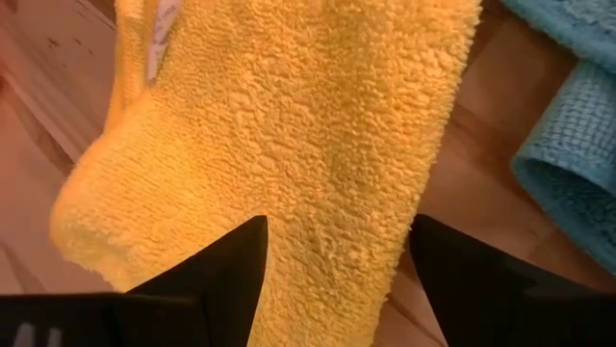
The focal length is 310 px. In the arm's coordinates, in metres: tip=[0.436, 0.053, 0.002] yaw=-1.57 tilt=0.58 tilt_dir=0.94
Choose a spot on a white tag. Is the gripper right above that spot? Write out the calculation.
White tag: pixel (166, 24)
Going straight down, the gripper lands at: (344, 226)
Error right in the image ≈ -0.079 m
Error up in the image ≈ 0.081 m
Image right, in the arm's axes = (cos(yaw), sin(yaw)) = (cos(-1.57), sin(-1.57)) = (0.001, -1.000)
Image up, in the arm's axes = (-sin(yaw), cos(yaw)) = (1.000, 0.001)
Move = error right × image right + error up × image up = -0.079 × (0.001, -1.000) + 0.081 × (1.000, 0.001) = (0.081, 0.079) m
Target = tip + move = (0.436, 0.053) + (0.081, 0.079) = (0.517, 0.132) m
Length of the move = √(0.081² + 0.079²) = 0.113 m
Lined up (within 0.02 m)? 0.113 ≥ 0.02, so no
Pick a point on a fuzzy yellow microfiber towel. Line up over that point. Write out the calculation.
Fuzzy yellow microfiber towel: pixel (281, 126)
Going straight down, the gripper lands at: (344, 226)
Error right in the image ≈ -0.024 m
Error up in the image ≈ 0.035 m
Image right, in the arm's axes = (cos(yaw), sin(yaw)) = (cos(-1.57), sin(-1.57)) = (0.001, -1.000)
Image up, in the arm's axes = (-sin(yaw), cos(yaw)) = (1.000, 0.001)
Move = error right × image right + error up × image up = -0.024 × (0.001, -1.000) + 0.035 × (1.000, 0.001) = (0.035, 0.024) m
Target = tip + move = (0.436, 0.053) + (0.035, 0.024) = (0.471, 0.077) m
Length of the move = √(0.035² + 0.024²) = 0.042 m
Lined up before the move (within 0.02 m)? 0.042 ≥ 0.02, so no
